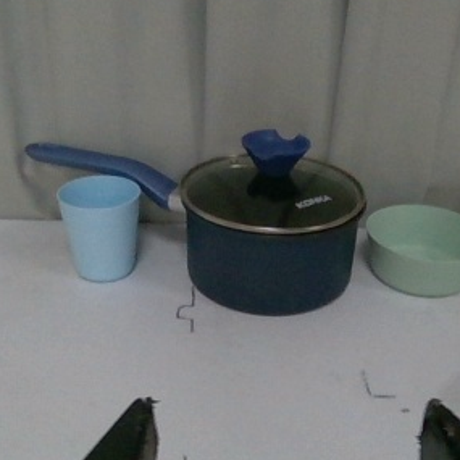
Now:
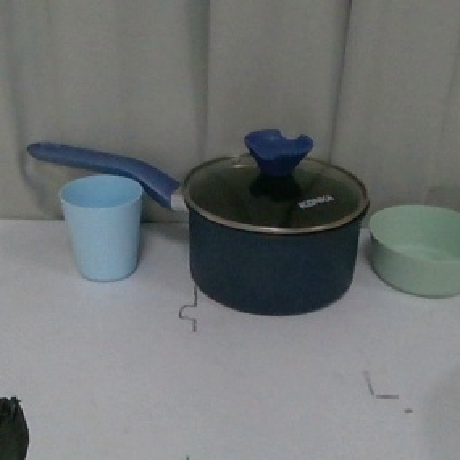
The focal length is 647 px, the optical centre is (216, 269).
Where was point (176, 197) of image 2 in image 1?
[174, 197]
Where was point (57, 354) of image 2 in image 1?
[55, 354]
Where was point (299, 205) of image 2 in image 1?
[296, 205]
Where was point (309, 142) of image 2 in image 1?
[306, 143]
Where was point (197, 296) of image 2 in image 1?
[195, 296]
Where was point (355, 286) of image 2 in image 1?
[353, 286]
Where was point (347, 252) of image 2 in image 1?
[345, 252]
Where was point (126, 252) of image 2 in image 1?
[124, 252]
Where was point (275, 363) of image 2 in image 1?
[272, 363]
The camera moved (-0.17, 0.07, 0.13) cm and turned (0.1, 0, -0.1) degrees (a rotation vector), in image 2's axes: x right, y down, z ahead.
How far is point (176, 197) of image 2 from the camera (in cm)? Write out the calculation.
In image 1: (174, 197)
Lens distortion: small
Without the rotation = (174, 197) rotated by (-0.1, 0, 0.1) degrees = (174, 198)
Shift in x = 174 - 176 = -2 px, too small to triangulate
Estimated depth ≈ 62.0 cm
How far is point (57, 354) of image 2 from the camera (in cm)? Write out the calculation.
In image 1: (55, 354)
Lens distortion: small
Without the rotation = (55, 354) rotated by (-0.1, 0, 0.1) degrees = (55, 355)
Shift in x = 55 - 57 = -2 px, too small to triangulate
Estimated depth ≈ 53.3 cm
